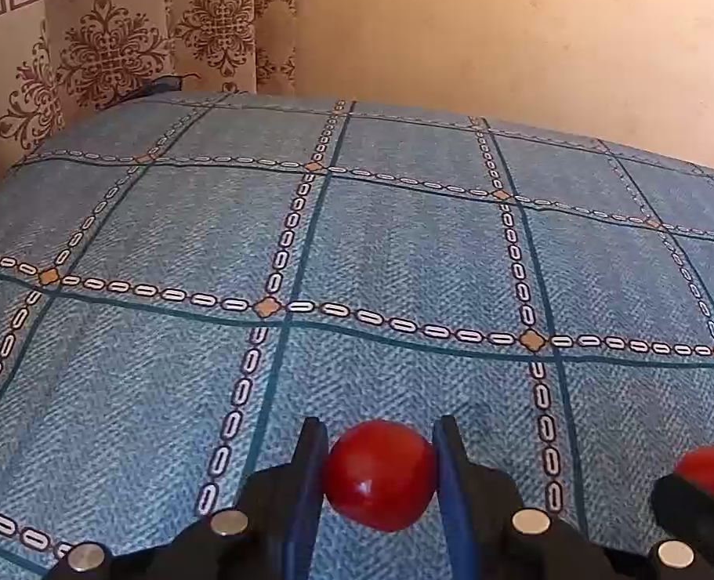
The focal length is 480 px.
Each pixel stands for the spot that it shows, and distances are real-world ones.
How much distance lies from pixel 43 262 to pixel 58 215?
1.84 inches

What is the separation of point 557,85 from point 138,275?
0.973m

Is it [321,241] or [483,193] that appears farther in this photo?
[483,193]

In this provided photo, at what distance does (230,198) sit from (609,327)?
230 mm

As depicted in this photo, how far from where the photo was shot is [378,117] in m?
0.410

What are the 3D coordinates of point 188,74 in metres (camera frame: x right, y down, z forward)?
(-0.240, -0.304, 0.605)

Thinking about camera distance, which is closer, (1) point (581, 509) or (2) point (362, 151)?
(1) point (581, 509)

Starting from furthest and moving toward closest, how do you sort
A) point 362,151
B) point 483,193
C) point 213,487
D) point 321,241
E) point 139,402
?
1. point 362,151
2. point 483,193
3. point 321,241
4. point 139,402
5. point 213,487

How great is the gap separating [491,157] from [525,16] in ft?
2.270

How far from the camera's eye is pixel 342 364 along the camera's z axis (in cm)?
20.1

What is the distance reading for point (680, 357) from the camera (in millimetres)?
218

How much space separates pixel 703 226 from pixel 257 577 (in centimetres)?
40.8

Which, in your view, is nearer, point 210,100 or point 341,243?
point 341,243

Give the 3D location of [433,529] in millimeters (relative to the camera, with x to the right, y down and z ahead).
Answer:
(26, 84, 153)

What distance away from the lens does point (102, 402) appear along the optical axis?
0.176 metres

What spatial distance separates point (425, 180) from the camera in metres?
0.322

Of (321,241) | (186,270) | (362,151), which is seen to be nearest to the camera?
(186,270)

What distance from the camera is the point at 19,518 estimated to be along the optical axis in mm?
133

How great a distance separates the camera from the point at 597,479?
16.8 cm

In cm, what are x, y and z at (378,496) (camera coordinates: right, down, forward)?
(0.5, 4.7, 10.4)

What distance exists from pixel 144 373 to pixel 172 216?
113 millimetres

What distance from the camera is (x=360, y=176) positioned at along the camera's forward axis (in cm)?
31.5

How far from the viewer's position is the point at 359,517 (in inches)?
4.22
